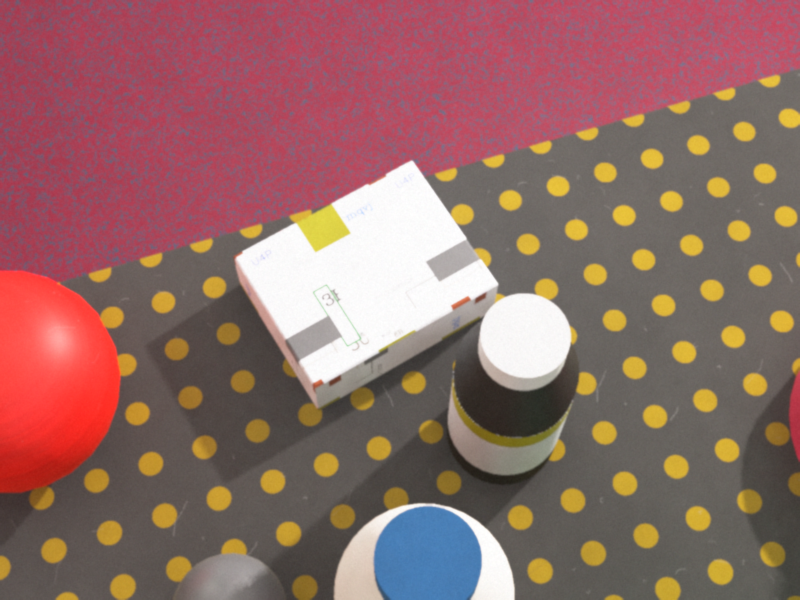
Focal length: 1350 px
Q1. At what distance from the camera does the spot at pixel x=302, y=591 appear? Report lengths in centimetres. Digits only.
A1. 52

Q2. Tell me which of the box at pixel x=365, y=284 and the bottle at pixel x=512, y=390 sits nearer to the lens.
A2. bottle

Q3. Between the spot at pixel x=128, y=173 and the spot at pixel x=50, y=354, which is at greater depth?
A3. spot at pixel x=128, y=173

Q4. What distance separates the spot at pixel x=23, y=406 from the camera? Report lengths in centimetres. Digits only.
A4. 48

Q5. How big is the depth gap between the spot at pixel x=184, y=230 and the spot at pixel x=537, y=363? Report lengths in centimetres. Digits only.
A5. 91

Q6. how far between the box at pixel x=365, y=284 and the bottle at pixel x=512, y=390
Report lengths in centimetres. Digits only.
A6. 11

Q7. How far is the spot at pixel x=409, y=278 from where the picture was taken? Report lengths in centimetres. Digits only.
A7. 54

